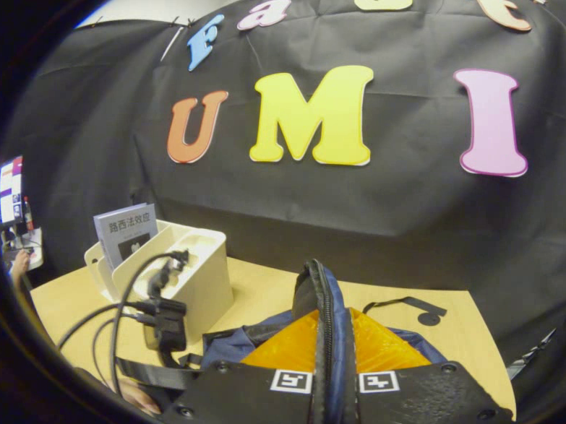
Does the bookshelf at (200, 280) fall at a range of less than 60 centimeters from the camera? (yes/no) Yes
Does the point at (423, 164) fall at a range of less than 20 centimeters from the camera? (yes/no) No
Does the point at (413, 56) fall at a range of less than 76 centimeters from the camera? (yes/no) Yes
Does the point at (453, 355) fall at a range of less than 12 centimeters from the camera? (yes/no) No
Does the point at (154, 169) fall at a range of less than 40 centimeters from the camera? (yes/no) No
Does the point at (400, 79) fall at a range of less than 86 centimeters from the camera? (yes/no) Yes
